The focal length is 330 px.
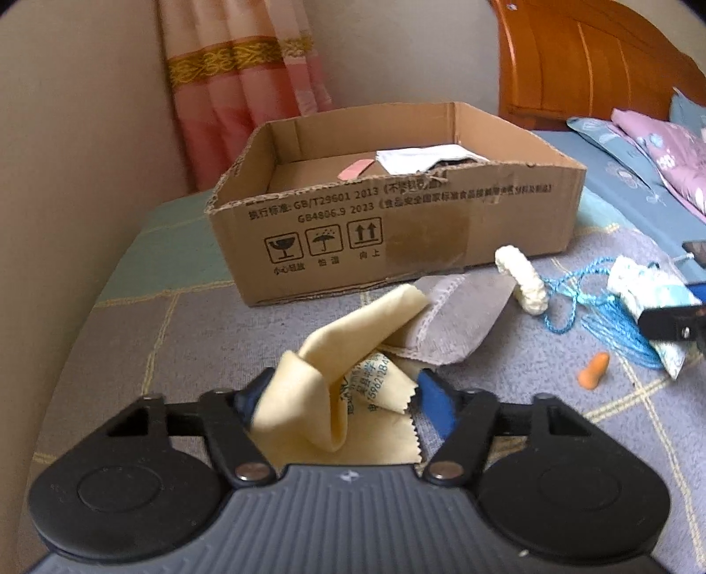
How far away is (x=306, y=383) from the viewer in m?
0.11

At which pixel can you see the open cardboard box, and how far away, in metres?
[397, 230], 0.190 metres

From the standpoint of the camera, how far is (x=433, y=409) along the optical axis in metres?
0.11

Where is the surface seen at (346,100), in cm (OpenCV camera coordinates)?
(-1.2, -61.8, 90.9)

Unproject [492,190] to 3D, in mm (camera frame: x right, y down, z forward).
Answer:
(86, -64, 178)

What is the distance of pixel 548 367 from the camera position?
6.18 inches

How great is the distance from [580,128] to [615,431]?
1100 mm

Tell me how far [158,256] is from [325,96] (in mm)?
632

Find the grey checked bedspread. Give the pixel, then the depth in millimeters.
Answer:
(185,336), 204 millimeters

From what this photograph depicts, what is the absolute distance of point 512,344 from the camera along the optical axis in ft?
0.56

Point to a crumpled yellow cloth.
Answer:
[336, 380]

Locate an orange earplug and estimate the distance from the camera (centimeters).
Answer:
[594, 373], 13.5 centimeters

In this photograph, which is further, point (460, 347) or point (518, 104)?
point (518, 104)

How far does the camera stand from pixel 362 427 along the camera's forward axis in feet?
0.47

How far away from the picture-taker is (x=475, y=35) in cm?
77.9

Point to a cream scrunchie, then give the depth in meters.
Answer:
[525, 283], 0.166 meters

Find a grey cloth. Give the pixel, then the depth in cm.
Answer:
[459,314], 15.5 cm

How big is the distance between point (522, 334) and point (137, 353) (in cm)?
25.5

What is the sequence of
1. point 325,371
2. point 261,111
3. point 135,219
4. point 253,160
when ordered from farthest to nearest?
1. point 261,111
2. point 135,219
3. point 253,160
4. point 325,371

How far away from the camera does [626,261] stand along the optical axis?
5.57 inches

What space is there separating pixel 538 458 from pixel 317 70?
33.18 inches

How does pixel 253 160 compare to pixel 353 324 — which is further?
pixel 253 160

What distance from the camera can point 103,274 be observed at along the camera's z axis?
0.29 metres
